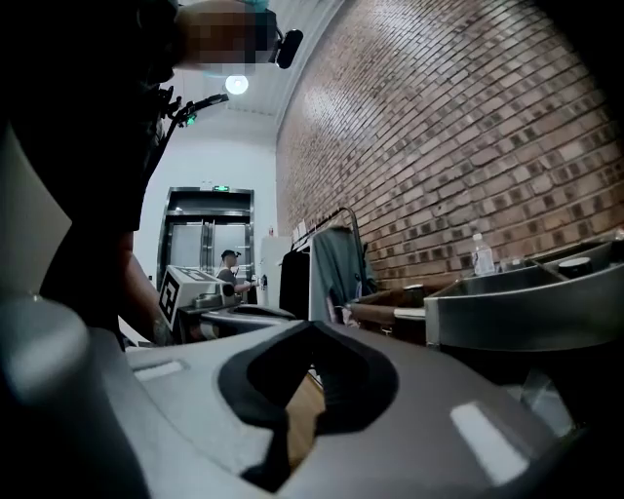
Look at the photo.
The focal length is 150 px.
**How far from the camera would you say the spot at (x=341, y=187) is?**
1.14m

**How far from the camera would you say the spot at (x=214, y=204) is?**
2.78m

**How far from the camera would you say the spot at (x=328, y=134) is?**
1.28m

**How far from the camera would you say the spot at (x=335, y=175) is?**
1.21m

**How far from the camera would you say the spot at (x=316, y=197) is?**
1.53m

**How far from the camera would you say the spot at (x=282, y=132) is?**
3.00m

